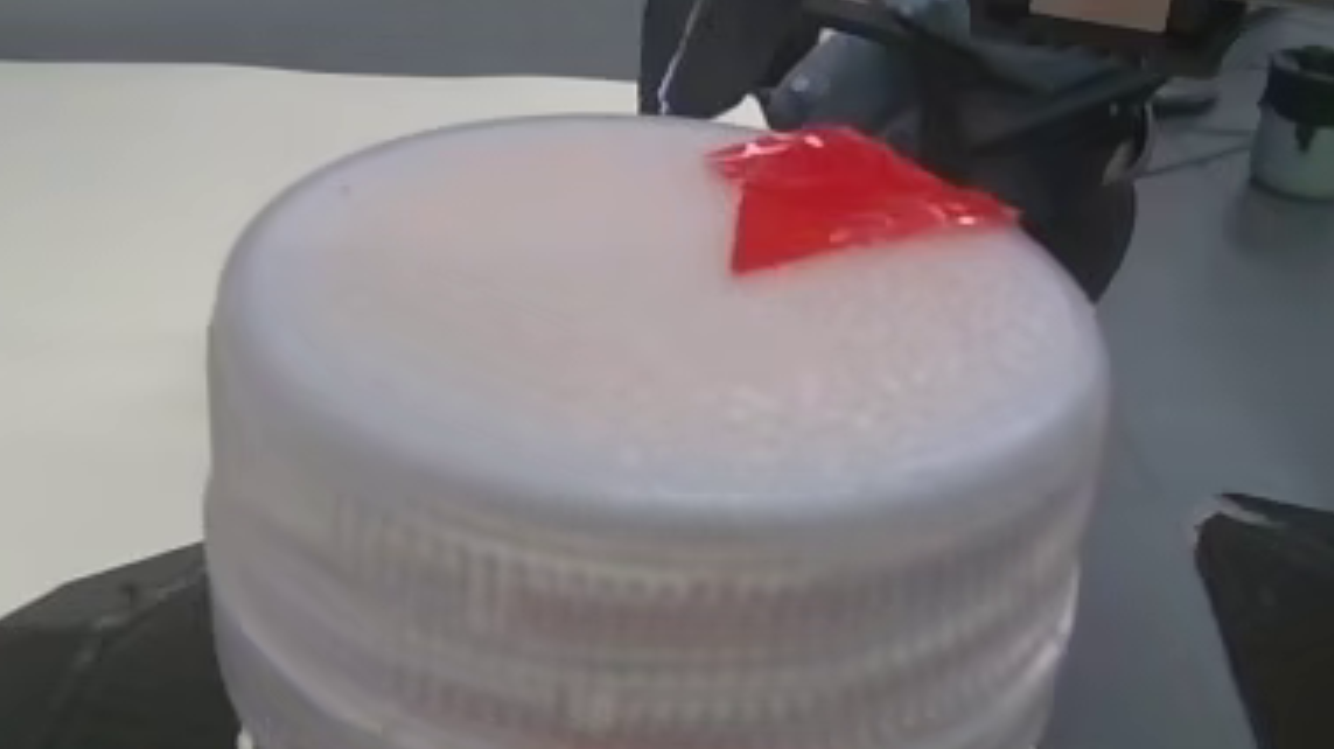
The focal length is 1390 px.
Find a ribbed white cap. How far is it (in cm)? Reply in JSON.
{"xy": [642, 575], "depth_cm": 5.6}
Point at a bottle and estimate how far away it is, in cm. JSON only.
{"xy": [656, 456], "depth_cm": 5.7}
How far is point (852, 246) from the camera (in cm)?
7.0
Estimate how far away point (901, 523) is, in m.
0.056
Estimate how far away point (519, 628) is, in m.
0.058
